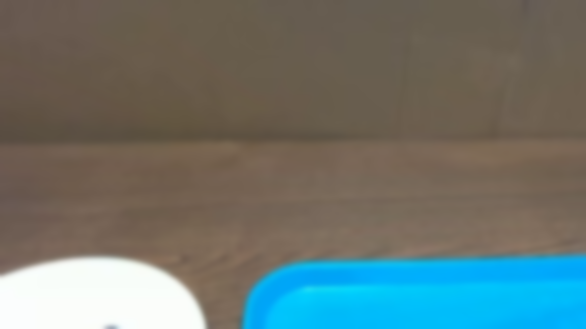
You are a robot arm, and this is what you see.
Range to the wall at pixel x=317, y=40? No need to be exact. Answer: About 0.56 m
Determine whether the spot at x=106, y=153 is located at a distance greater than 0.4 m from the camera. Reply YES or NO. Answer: YES
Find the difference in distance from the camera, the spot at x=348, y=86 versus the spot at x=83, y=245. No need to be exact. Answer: About 0.17 m
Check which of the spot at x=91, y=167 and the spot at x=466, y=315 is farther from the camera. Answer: The spot at x=91, y=167
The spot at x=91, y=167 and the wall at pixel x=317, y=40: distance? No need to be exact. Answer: About 0.31 m
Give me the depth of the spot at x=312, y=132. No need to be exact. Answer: About 0.62 m
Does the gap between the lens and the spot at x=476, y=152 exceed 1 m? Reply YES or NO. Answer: NO
